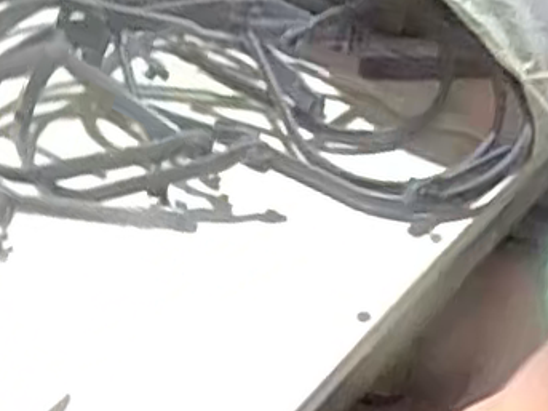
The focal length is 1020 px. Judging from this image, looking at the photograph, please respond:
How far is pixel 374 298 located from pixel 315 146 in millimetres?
124

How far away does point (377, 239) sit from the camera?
0.733 metres

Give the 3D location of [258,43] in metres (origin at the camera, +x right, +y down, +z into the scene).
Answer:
(-0.013, -0.125, 0.798)

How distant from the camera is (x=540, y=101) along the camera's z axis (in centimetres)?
74.8

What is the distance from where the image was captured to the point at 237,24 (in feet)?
2.628

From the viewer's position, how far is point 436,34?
82.2 centimetres

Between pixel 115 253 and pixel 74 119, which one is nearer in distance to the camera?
pixel 115 253

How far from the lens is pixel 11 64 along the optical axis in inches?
29.40

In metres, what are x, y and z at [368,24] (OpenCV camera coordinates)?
(0.074, -0.143, 0.823)

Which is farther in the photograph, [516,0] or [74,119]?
[74,119]

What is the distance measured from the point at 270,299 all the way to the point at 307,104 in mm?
171

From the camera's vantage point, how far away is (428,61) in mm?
848

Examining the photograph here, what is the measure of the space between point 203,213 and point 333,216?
0.304 ft

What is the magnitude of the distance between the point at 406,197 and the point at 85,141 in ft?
0.849

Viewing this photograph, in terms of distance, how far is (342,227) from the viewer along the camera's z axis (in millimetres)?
734

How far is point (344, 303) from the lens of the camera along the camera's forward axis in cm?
74.7

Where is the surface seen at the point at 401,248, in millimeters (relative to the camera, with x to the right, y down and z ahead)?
(90, 31, 731)

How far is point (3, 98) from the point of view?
77.8 cm

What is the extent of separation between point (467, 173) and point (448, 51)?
152 mm

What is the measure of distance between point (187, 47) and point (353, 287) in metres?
0.241
